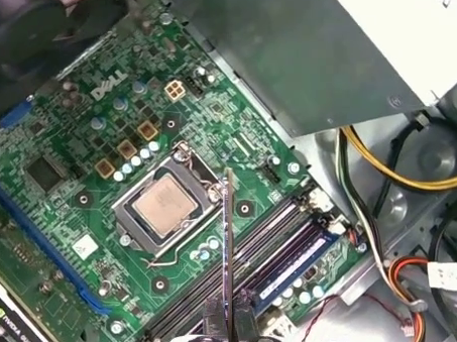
one word, left or right: which side of the CPU socket is the motherboard @ (x=58, y=227) on in the picture? Answer: left
Is the CPU socket too wide for the jaws at an opening of 7 centimetres? Write 1 for yes and 0 for no. Answer: 0
